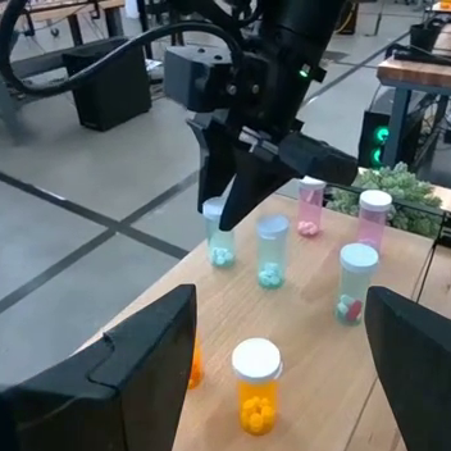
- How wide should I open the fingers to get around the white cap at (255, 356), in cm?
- My estimate is 2.6 centimeters.
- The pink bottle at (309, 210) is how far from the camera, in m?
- I'd say 0.411 meters.
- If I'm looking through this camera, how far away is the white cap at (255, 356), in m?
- The depth is 0.227 meters.
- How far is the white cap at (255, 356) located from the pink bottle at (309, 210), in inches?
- My estimate is 8.4 inches.
